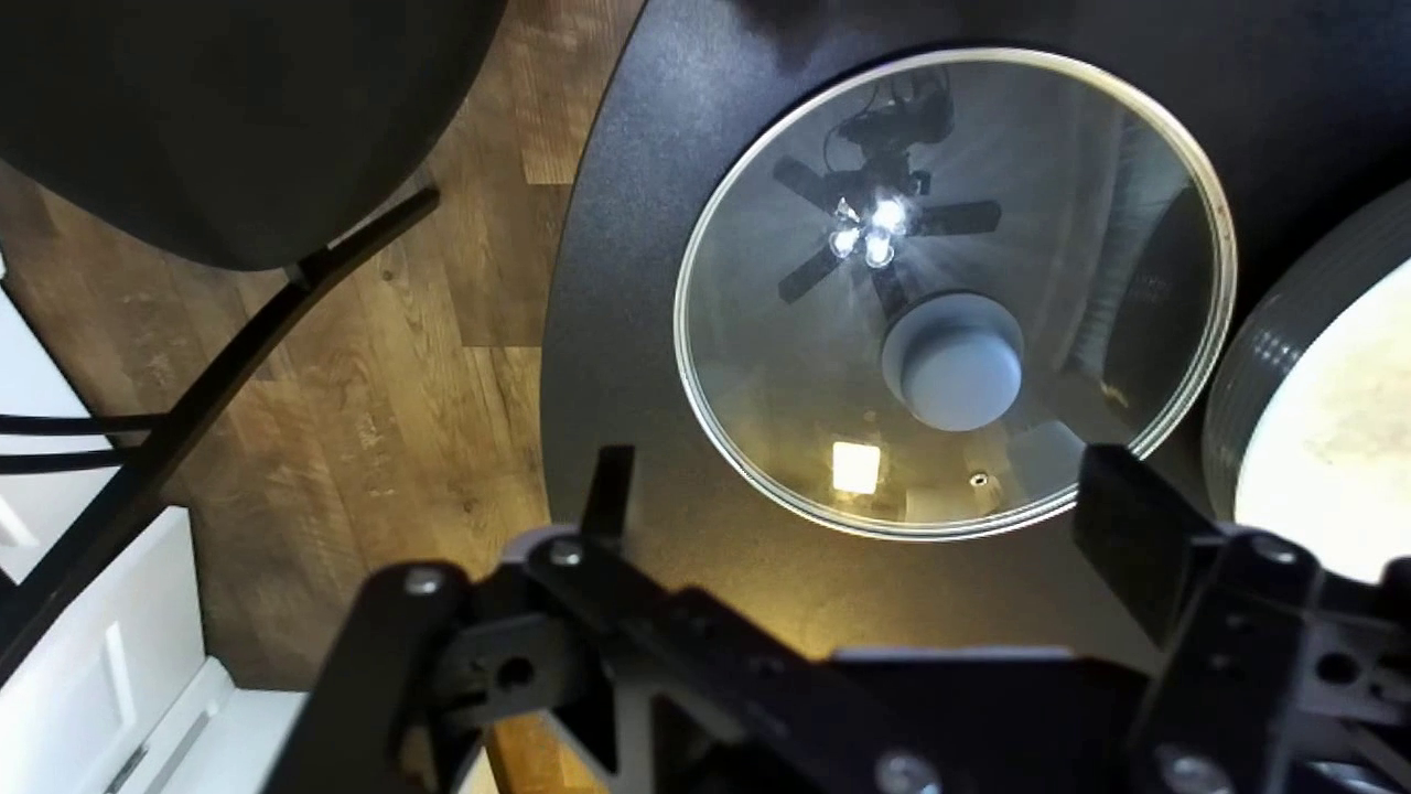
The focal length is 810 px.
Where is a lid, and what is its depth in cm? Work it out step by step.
Pixel: (957, 282)
Endpoints: (718, 447), (1191, 137)
Span in pixels = √((1191 - 718)² + (447 - 137)²) = 566 px
True span ≈ 26.8 cm
Depth = focal length · true span / span in pixels = 810 · 26.8 / 566 = 38.4 cm
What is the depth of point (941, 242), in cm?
38.5
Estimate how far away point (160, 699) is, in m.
1.678
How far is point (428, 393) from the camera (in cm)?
139.1
